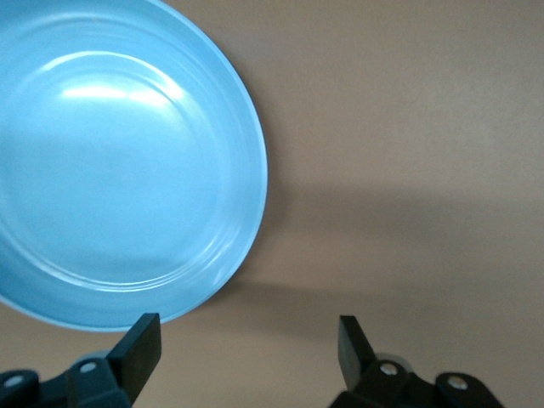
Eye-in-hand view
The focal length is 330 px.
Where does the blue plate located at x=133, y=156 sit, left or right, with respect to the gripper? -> left
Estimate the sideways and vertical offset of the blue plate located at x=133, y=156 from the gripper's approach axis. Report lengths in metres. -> left: 0.075 m, up: 0.085 m
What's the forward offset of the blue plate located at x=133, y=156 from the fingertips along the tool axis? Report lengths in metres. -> 0.047 m
